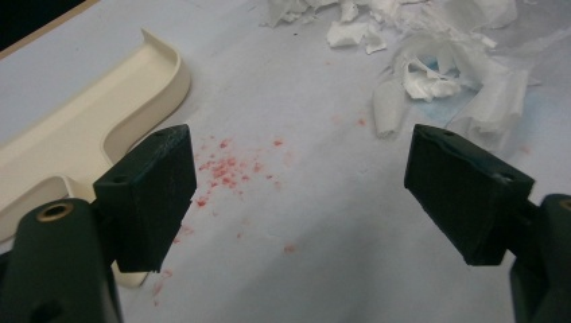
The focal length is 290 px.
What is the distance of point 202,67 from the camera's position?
0.215 metres

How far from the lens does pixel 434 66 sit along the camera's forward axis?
16.0 cm

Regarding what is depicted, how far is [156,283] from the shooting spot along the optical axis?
0.431 ft

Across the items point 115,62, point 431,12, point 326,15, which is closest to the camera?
point 431,12

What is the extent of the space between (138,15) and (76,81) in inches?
3.78

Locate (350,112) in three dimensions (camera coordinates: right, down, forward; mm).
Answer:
(35, -27, 159)

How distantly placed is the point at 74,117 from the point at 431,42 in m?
0.245

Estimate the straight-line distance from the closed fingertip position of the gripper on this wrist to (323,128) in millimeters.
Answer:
53

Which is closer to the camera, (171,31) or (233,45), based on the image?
(233,45)

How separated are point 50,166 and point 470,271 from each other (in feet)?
0.799

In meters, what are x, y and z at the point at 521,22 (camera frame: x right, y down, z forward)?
(0.134, -0.079, 0.164)

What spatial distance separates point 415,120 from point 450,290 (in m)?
0.079

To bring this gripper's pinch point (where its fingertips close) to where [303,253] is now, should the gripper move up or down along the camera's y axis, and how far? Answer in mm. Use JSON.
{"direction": "down", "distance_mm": 43}

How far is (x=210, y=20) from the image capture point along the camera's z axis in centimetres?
25.1

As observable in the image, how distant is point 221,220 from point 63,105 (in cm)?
18.3

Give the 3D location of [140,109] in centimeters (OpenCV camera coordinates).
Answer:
(-8.7, -3.1, 17.4)

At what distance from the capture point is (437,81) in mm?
154

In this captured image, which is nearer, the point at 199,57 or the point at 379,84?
the point at 379,84

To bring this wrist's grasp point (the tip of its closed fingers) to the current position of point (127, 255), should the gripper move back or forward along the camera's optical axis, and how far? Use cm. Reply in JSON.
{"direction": "back", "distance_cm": 3.5}

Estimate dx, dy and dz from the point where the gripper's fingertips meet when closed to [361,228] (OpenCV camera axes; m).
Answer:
(0.027, 0.033, 0.016)

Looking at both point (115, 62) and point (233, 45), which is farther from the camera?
point (115, 62)

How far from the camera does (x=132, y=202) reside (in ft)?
0.222

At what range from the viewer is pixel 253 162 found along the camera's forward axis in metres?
0.156

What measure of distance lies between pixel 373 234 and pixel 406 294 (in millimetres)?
24

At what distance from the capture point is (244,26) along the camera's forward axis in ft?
0.763

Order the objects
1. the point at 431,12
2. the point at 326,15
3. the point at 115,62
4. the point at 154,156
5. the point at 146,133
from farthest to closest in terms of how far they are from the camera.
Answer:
the point at 115,62
the point at 326,15
the point at 146,133
the point at 431,12
the point at 154,156

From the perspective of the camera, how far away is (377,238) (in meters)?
0.119
